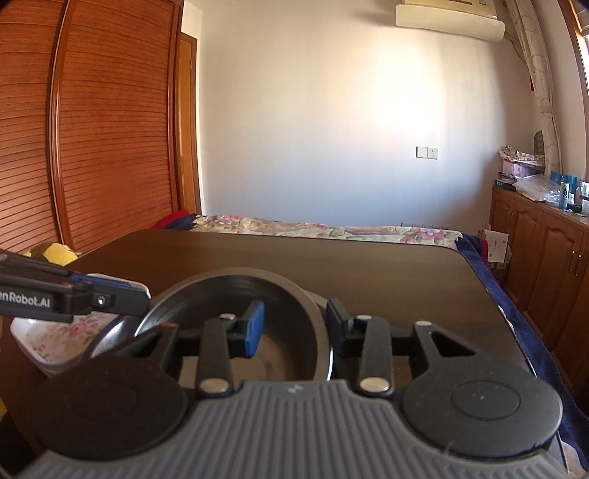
how far is the surface at (466, 328) from the surface at (189, 151) in real life
Round it.
Answer:
2.5 m
Need depth of the surface at (157, 227) from the camera. Round it.
Answer:
1.2 m
Distance from camera to the surface at (189, 151) minus distance to the surface at (225, 335): what is it? Round it.
Answer:
2.1 m
The surface at (488, 256) or the surface at (242, 165): which one is nearer the camera?
Answer:
The surface at (488, 256)
So which is further, the surface at (466, 328) or the surface at (367, 254)?
Answer:
The surface at (367, 254)
Estimate the real-world distance between the surface at (225, 335) and the surface at (488, 256). Round it.
Answer:
2.1 m
Tell me how far it is between the surface at (367, 254) and the surface at (242, 165). Round it.
Answer:
2.1 m
